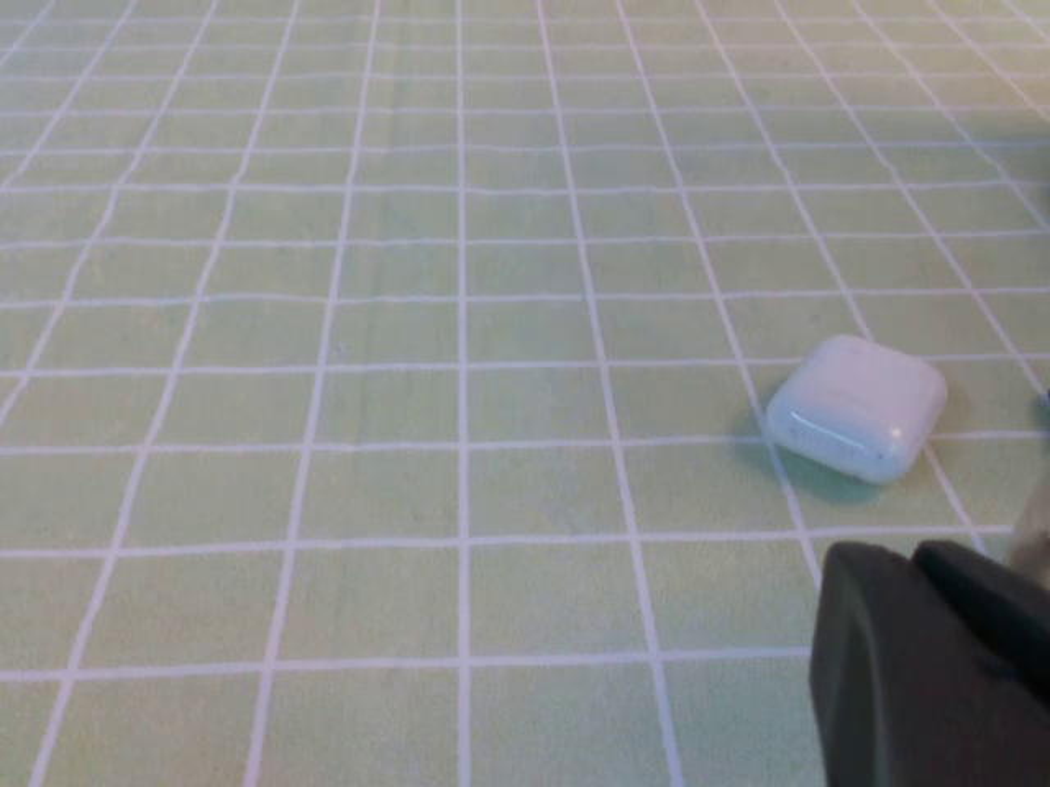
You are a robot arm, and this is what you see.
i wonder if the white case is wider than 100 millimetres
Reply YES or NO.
NO
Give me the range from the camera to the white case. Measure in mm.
293
